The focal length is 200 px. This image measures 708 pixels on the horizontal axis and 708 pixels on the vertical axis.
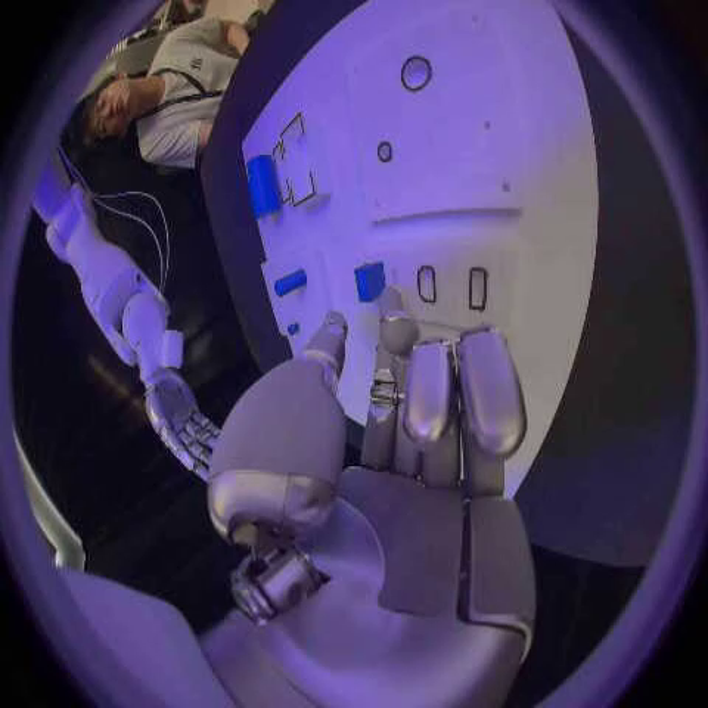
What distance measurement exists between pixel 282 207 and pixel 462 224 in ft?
0.699

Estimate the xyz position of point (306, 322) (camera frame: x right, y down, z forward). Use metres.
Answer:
(-0.070, -0.035, 0.262)

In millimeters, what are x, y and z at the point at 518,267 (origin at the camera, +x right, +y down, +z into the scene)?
(99, -43, 94)

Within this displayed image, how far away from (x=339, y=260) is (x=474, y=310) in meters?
0.131

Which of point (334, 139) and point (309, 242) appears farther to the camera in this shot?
point (309, 242)

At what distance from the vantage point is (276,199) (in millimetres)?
204

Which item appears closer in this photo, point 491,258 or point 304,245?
point 491,258

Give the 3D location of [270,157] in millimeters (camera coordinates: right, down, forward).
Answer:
(-105, -190, 179)

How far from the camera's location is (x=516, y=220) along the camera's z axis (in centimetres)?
8.4

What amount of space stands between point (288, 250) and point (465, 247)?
0.216 m

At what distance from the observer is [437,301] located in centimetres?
13.9

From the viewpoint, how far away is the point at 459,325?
0.440ft

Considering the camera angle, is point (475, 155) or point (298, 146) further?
point (298, 146)

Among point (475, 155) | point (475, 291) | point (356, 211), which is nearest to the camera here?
point (475, 155)

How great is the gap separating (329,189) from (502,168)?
0.144 metres

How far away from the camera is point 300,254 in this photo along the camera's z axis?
0.213 meters

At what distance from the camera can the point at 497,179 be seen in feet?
0.258

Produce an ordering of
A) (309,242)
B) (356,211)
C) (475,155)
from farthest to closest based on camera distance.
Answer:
(309,242), (356,211), (475,155)

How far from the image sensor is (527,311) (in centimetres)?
10.0

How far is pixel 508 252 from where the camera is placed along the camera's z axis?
95mm

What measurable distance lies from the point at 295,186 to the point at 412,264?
0.133 m

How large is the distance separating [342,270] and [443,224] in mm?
107

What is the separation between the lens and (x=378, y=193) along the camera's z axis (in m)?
0.131
